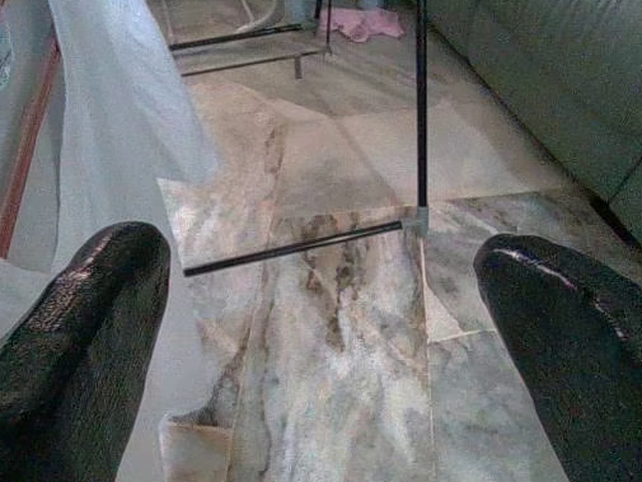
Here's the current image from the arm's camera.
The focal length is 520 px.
Tell me if point column 265, row 473 is beyond 1600 millimetres from the camera. No
i need the depth for point column 51, row 298
(in mm) Roughly is fine. 68 millimetres
Point column 98, row 346 to point column 463, row 427, how far in mm? Roughly is fine. 816 millimetres
Point column 560, row 213 is how far from the camera in mm? Roughly is fine. 1043 millimetres
Roughly how far is point column 265, row 473 from point column 385, row 193 in the actual scene in mm? Roughly is fine. 576 millimetres
